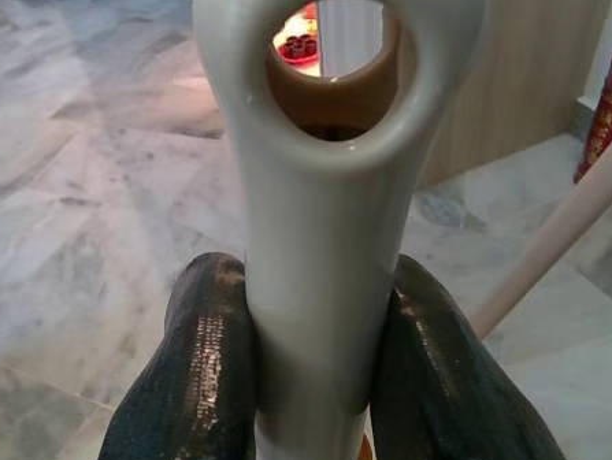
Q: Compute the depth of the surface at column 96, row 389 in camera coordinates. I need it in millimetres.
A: The depth is 896 millimetres.
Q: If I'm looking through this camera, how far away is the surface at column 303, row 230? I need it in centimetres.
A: Somewhere near 6.4 centimetres.
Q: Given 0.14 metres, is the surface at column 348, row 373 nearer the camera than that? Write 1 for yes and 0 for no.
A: 1
